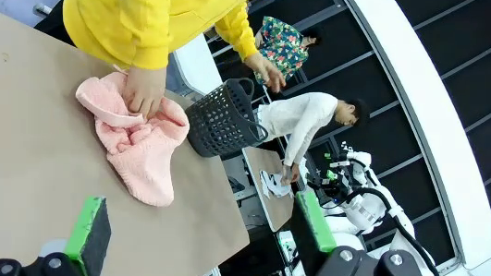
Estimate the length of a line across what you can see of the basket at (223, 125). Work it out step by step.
Actual size: about 21.7 cm
Opposite edges: (215, 90), (232, 152)
Apparent size = sqrt((232 - 215)^2 + (152 - 90)^2) = 64 px
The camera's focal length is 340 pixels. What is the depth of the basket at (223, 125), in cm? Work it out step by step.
Depth = focal length * actual size / apparent size = 340 * 21.7 / 64 = 115.3 cm
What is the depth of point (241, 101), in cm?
117.9
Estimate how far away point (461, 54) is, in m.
3.703
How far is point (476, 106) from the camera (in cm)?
353.0
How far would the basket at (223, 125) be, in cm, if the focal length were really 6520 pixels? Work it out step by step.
Depth = focal length * actual size / apparent size = 6520 * 21.7 / 64 = 2210.7 cm
